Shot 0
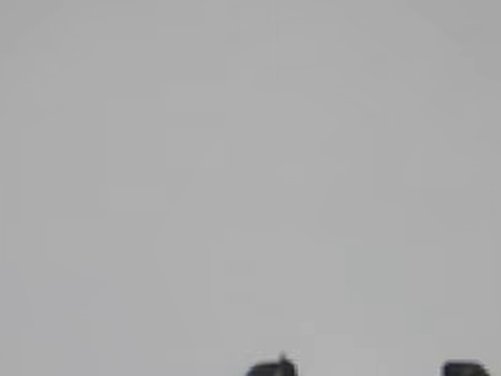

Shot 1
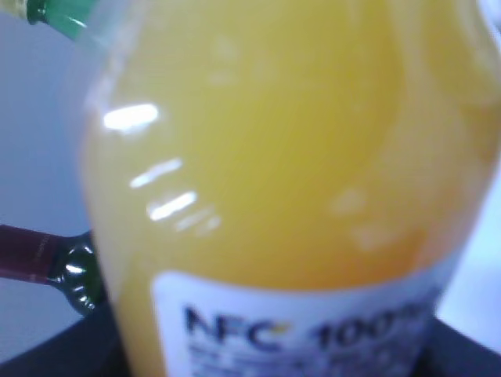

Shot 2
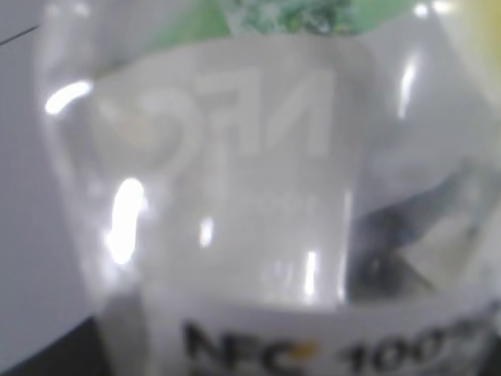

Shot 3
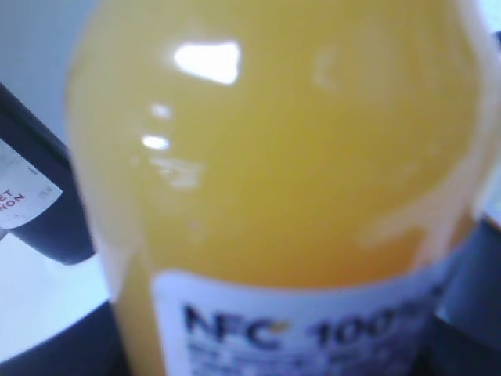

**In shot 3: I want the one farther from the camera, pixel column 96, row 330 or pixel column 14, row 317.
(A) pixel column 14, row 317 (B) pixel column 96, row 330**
(A)

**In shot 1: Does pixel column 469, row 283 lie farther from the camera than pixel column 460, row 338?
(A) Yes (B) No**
(A)

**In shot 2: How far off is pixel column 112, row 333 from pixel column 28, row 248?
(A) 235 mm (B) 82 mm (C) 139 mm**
(A)

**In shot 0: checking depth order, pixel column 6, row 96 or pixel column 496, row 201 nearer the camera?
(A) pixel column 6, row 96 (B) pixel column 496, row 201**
(B)

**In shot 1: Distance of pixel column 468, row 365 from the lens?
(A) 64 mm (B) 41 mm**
(A)

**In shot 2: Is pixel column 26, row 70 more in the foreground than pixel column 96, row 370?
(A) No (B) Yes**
(A)

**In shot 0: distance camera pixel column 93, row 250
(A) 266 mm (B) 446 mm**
(B)

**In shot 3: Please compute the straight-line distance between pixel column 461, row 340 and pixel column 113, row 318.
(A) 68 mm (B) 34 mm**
(A)

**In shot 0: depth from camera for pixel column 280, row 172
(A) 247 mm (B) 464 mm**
(B)

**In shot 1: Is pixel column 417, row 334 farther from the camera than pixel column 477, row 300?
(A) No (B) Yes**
(A)

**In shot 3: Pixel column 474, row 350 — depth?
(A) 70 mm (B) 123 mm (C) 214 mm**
(A)

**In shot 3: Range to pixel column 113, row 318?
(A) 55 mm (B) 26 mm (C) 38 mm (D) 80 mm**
(D)

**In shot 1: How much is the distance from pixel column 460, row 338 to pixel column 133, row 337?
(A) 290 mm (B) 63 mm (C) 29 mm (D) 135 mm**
(B)

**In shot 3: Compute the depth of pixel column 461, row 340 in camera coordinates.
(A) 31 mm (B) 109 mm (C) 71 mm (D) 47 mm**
(C)

